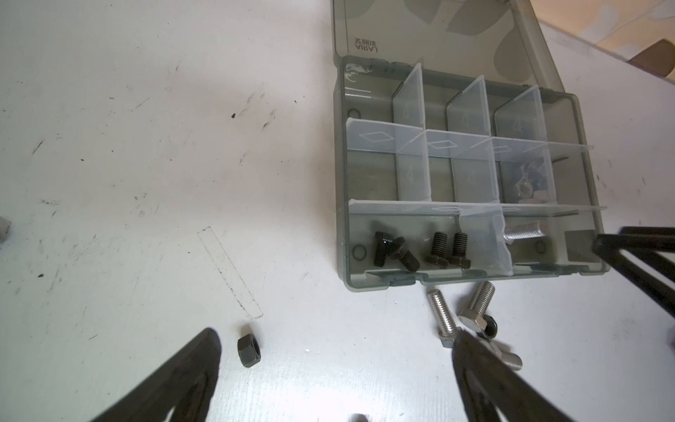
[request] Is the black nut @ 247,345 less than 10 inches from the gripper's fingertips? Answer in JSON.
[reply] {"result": true}
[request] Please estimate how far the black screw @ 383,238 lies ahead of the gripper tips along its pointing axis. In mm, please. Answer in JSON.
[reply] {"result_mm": 136}
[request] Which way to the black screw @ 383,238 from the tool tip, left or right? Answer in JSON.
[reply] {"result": "right"}
